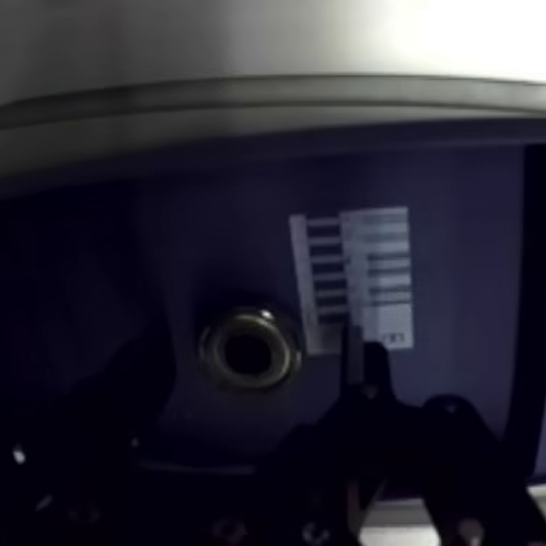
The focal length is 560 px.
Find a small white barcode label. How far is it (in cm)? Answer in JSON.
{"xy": [352, 246], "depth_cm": 17.0}
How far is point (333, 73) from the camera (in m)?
0.153
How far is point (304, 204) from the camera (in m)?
0.164
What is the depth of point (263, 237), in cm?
16.9
